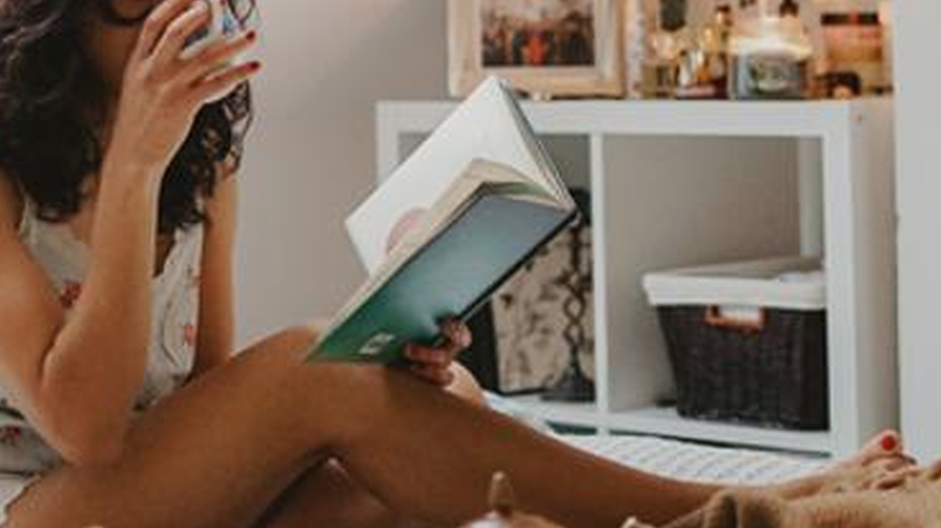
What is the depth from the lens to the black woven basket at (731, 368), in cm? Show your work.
Edges: (668, 366), (827, 366)
Physical size across the line of sight ≈ 22.3 cm
Size in pixels = 827 - 668 = 159 px
Focal length ≈ 2440 px
Distance from the camera = focal length · physical size / size in pixels = 2440 · 22.3 / 159 = 342.2 cm
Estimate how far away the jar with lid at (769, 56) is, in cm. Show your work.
Edges: (769, 14), (769, 100)
Physical size across the line of sight ≈ 12.2 cm
Size in pixels = 100 - 14 = 86 px
Distance from the camera = focal length · physical size / size in pixels = 2440 · 12.2 / 86 = 346.1 cm
